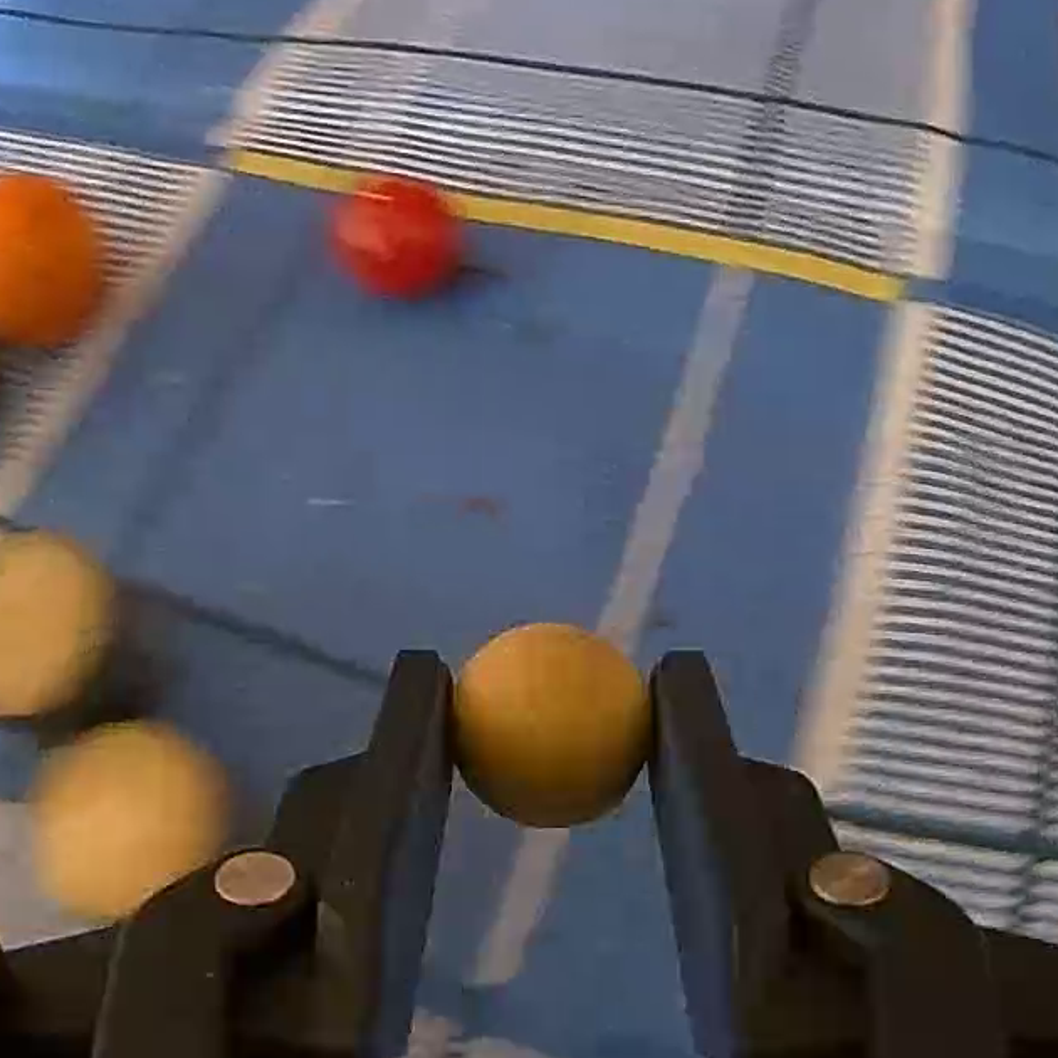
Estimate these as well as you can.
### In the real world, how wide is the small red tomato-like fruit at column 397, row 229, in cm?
2.8

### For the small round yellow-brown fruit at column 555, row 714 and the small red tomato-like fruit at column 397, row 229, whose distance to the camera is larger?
small red tomato-like fruit

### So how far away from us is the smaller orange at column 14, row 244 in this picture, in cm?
19.9

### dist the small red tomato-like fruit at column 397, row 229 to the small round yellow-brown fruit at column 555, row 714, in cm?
12.8

